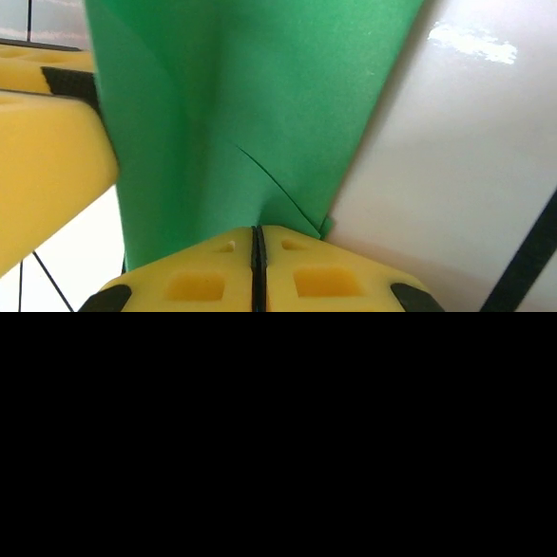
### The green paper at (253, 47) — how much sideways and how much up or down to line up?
Move 0.002 m left and 0.047 m up.

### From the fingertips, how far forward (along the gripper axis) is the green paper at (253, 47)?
Roughly 0.014 m.

